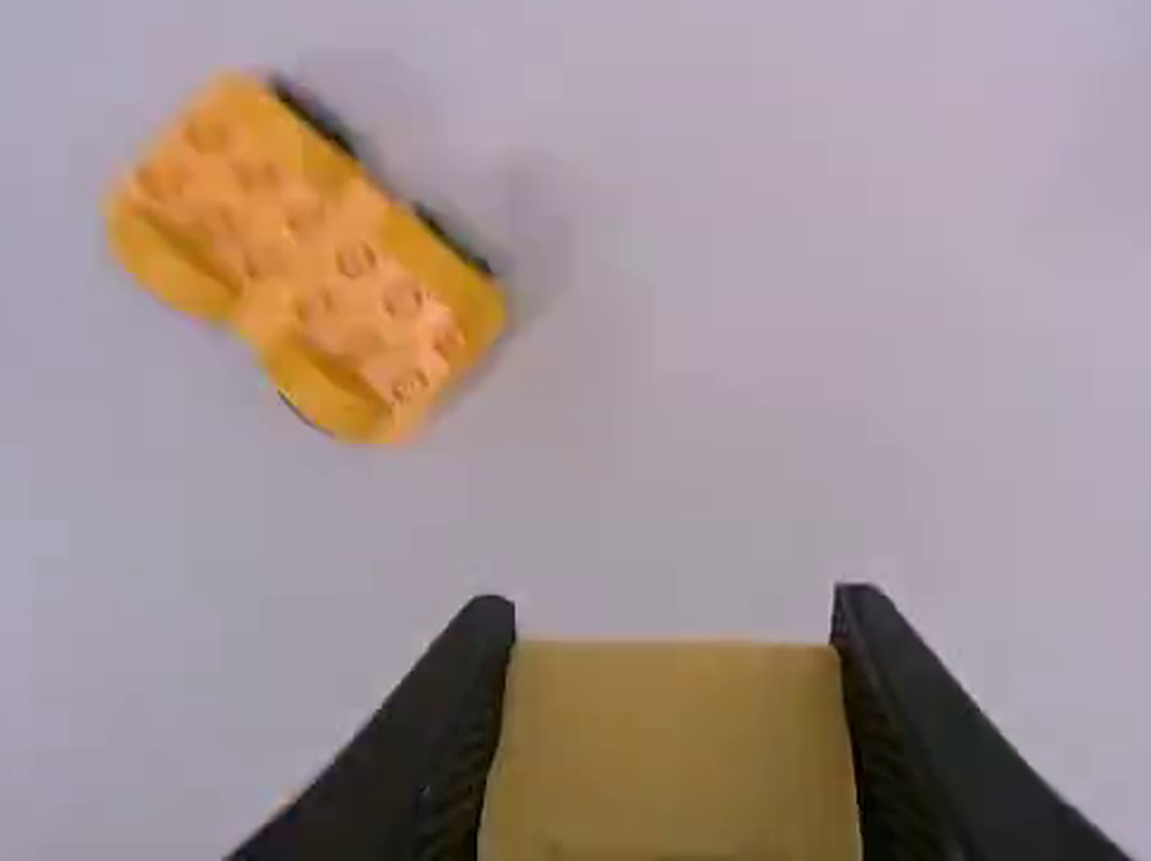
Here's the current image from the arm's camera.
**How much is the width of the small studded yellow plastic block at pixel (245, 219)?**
I'd estimate 51 millimetres.

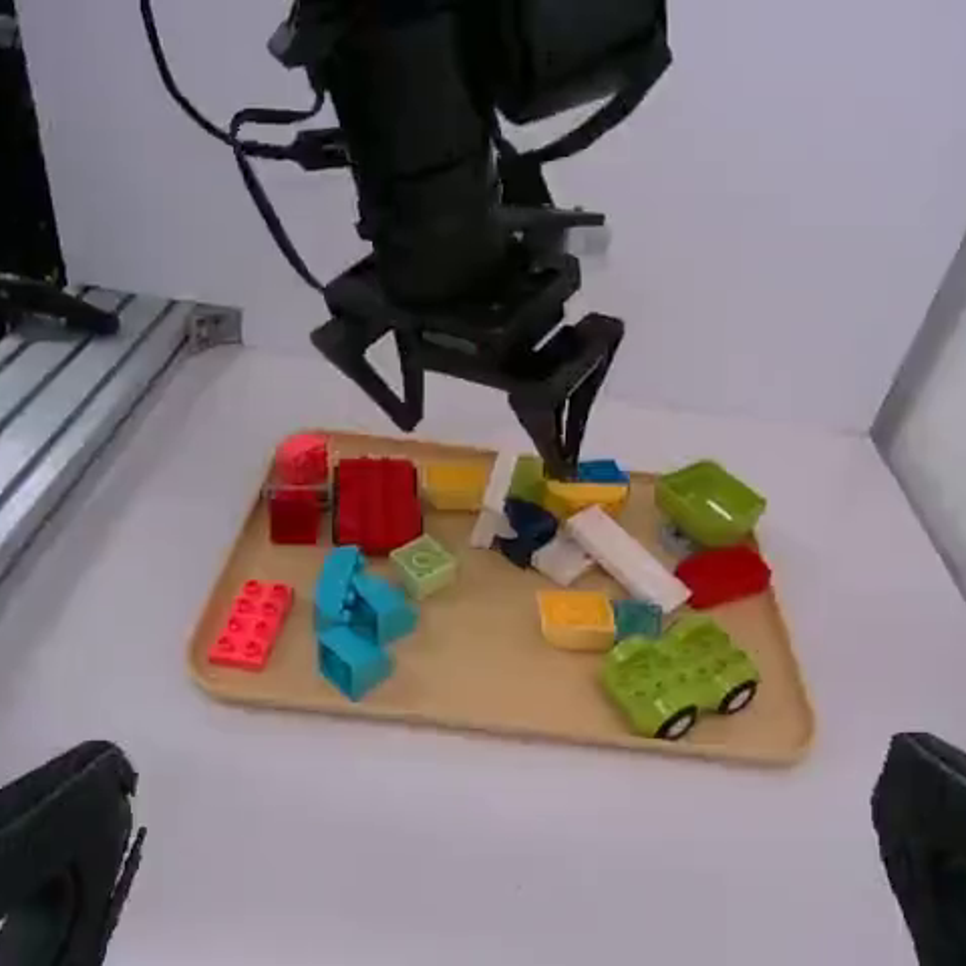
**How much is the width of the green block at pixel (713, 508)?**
I'd estimate 75 millimetres.

